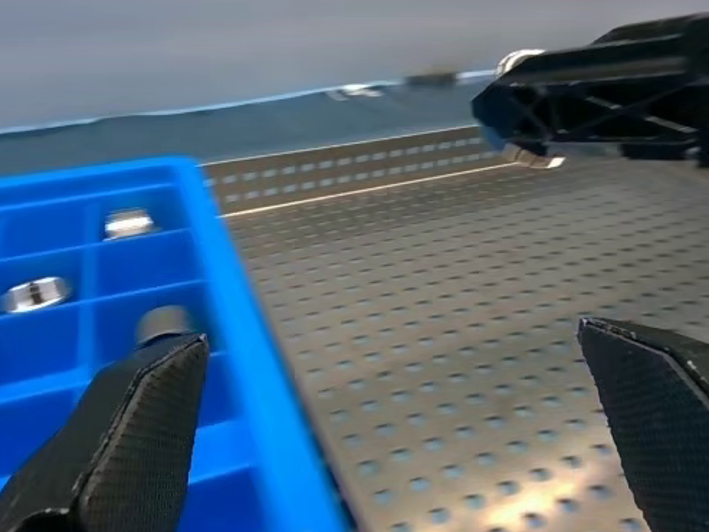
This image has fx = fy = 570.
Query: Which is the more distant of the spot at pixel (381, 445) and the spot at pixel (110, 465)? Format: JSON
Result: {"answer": "spot at pixel (381, 445)"}
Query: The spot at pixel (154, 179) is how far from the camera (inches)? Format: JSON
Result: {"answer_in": 14}
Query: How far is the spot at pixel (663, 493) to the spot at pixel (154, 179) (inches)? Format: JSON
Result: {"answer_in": 13}
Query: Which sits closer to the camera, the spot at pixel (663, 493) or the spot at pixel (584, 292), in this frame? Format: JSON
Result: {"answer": "spot at pixel (663, 493)"}
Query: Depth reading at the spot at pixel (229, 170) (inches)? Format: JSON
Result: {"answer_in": 17}
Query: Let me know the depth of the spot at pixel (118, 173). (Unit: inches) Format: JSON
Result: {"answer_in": 14}
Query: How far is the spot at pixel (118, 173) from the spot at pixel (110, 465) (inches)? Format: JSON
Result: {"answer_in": 12}
